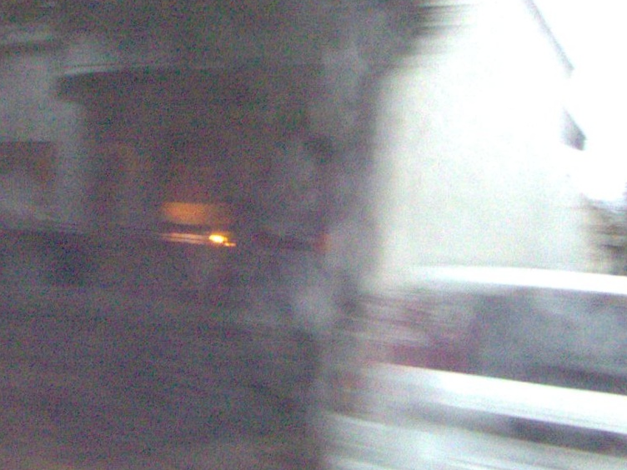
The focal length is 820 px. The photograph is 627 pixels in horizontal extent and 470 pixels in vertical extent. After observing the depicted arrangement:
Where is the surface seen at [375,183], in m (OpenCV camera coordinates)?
(0.69, -0.55, 9.63)

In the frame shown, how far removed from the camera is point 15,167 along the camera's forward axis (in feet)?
20.6

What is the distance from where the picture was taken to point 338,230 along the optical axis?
1108cm

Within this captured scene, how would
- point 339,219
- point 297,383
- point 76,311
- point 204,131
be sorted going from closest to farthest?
1. point 76,311
2. point 204,131
3. point 297,383
4. point 339,219

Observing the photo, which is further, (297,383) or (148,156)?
(148,156)

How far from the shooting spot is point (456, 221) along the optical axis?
11.8 meters

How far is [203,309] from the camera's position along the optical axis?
20.8 feet

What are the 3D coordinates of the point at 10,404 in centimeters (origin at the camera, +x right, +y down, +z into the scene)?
(-194, 104, 505)

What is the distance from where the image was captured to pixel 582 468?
10.3ft

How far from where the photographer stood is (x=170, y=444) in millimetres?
6030

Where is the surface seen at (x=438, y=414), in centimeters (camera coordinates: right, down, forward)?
(51, 71, 341)

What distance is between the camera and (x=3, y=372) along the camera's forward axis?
16.7 feet

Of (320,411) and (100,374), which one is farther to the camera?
(320,411)

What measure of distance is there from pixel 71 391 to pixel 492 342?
2.87 meters

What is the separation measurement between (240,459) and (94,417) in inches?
73.7

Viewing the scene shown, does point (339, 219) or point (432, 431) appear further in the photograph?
point (339, 219)

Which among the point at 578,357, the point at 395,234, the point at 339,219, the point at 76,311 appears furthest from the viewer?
the point at 339,219

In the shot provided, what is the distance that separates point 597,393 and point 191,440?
3791mm

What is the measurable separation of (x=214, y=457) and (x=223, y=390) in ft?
1.82

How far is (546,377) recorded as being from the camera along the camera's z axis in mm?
3278

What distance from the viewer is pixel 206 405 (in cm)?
656

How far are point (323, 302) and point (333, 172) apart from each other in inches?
128

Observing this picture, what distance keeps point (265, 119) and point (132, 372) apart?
6.26ft
